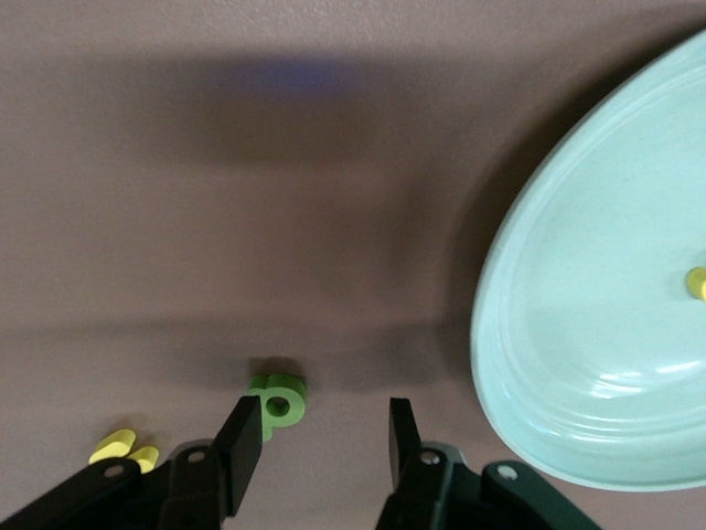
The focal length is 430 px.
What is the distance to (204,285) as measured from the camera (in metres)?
0.164

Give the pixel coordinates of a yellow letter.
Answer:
(697, 283)

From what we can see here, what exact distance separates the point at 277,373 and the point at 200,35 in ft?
0.427

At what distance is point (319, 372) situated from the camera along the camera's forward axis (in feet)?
0.612

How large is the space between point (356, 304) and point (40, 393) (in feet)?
0.468

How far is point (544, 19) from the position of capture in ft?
0.426

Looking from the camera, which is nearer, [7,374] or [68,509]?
[68,509]

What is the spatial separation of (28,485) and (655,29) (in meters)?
0.320

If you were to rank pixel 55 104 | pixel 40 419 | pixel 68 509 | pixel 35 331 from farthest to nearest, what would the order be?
pixel 40 419
pixel 35 331
pixel 55 104
pixel 68 509

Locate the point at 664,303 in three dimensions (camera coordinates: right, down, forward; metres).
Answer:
(0.129, 0.015, 0.176)

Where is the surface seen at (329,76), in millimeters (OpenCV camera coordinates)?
(-8, -60, 134)

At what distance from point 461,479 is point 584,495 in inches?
6.99

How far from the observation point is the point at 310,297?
16.9 cm

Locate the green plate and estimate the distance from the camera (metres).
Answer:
[597,319], 0.177 metres

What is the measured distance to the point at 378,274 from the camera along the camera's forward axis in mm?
166

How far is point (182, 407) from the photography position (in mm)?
191

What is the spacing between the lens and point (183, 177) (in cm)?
14.5

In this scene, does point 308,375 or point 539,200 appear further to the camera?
point 308,375

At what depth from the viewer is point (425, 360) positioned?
187mm
